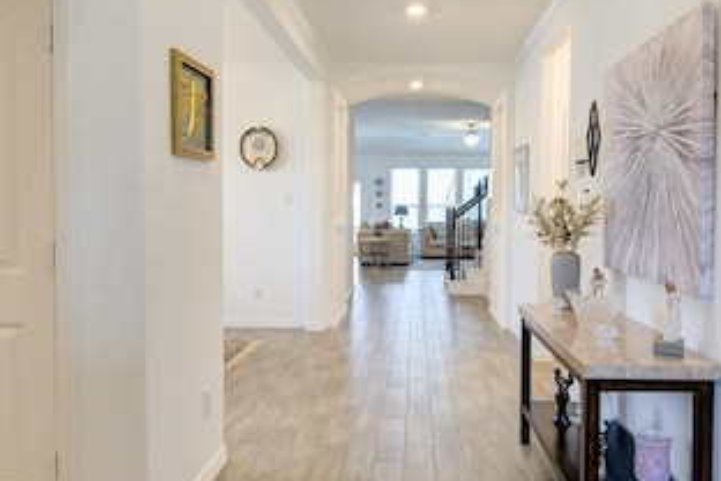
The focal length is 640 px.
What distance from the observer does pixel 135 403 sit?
7.50ft

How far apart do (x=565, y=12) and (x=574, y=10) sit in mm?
251

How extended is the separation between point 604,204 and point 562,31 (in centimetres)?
177

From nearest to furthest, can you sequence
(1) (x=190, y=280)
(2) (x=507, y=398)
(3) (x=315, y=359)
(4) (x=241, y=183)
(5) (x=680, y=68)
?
(5) (x=680, y=68)
(1) (x=190, y=280)
(2) (x=507, y=398)
(3) (x=315, y=359)
(4) (x=241, y=183)

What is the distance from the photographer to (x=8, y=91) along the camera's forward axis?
89.9 inches

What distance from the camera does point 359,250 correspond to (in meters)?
12.6

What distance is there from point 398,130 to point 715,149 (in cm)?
1139

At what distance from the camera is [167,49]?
2.39 metres

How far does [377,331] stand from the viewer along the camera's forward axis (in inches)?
246

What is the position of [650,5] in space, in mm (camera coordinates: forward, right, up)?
(2554, 1203, 970)

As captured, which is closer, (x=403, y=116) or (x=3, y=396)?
(x=3, y=396)

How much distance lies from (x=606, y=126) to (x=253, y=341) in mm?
3880

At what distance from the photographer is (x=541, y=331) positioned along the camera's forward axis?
2.66 meters

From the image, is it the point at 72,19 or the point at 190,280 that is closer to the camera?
the point at 72,19

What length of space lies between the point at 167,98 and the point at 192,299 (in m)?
0.83

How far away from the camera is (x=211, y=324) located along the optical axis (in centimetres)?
299

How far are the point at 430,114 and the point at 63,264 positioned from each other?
29.3 feet

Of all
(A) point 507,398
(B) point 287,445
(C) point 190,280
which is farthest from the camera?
(A) point 507,398

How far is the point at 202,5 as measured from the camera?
2727 millimetres

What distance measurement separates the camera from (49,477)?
2.35 m

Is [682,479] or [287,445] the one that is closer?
[682,479]

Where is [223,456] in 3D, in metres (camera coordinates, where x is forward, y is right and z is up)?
(3.12, -0.63, -1.01)

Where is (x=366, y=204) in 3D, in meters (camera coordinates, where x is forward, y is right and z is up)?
(16.96, 0.22, 0.96)
